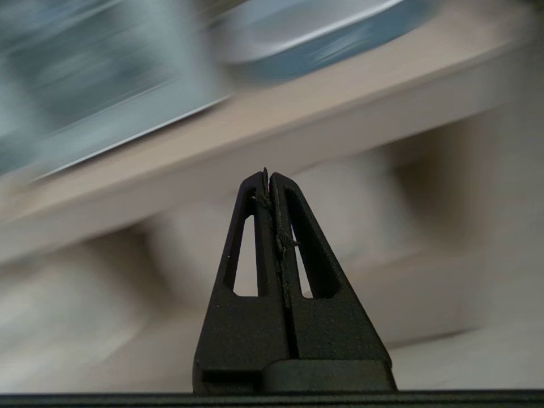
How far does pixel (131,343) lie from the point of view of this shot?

About 99.2cm

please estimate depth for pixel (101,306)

About 98.0cm

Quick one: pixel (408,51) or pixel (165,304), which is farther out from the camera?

Pixel (165,304)

